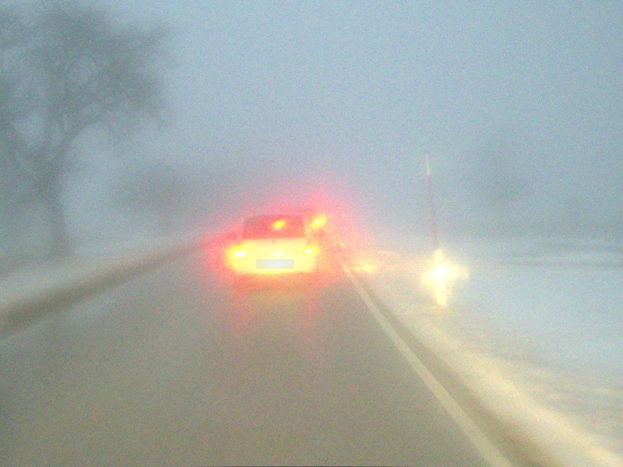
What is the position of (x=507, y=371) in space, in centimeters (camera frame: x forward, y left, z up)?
(1249, -183, -128)

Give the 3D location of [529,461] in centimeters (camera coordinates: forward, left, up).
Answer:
(817, -133, -139)

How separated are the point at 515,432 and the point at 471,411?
0.96 metres

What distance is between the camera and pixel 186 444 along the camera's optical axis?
8660 millimetres

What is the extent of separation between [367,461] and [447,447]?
0.67m

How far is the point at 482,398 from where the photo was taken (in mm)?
10750

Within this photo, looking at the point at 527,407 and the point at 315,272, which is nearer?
the point at 527,407

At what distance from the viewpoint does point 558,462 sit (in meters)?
8.21

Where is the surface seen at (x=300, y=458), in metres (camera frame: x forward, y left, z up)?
(8.25, 0.07, -1.38)

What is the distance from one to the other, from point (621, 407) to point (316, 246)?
1407 centimetres

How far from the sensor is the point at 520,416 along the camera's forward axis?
32.8ft

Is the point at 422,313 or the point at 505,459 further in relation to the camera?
the point at 422,313

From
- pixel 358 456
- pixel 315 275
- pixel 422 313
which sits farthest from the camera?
pixel 315 275

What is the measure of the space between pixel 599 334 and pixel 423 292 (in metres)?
3.24

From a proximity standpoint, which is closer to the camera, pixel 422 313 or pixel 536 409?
pixel 536 409

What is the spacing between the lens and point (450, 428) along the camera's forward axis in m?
9.36

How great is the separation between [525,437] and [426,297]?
9749 mm

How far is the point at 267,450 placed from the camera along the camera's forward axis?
852 cm

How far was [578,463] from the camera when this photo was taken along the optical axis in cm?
824

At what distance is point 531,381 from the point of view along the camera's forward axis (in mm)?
11663

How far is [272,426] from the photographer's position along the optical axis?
31.0ft

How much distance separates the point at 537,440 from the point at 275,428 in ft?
5.86

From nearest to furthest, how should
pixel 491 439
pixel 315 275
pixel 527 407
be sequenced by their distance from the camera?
pixel 491 439, pixel 527 407, pixel 315 275
